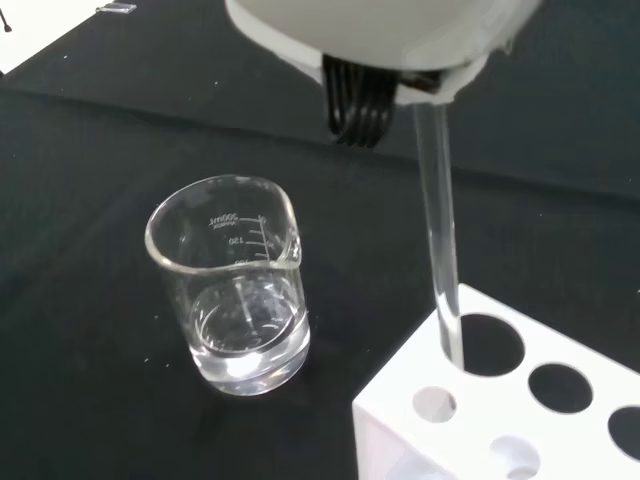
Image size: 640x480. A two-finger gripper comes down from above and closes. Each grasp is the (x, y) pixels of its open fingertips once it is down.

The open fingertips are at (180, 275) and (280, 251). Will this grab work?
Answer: No

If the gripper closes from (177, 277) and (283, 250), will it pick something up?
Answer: No

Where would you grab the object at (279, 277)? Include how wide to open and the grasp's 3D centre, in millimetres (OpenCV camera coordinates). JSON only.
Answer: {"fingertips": [[138, 289], [318, 239]], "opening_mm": 90, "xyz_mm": [-45, 11, 299]}

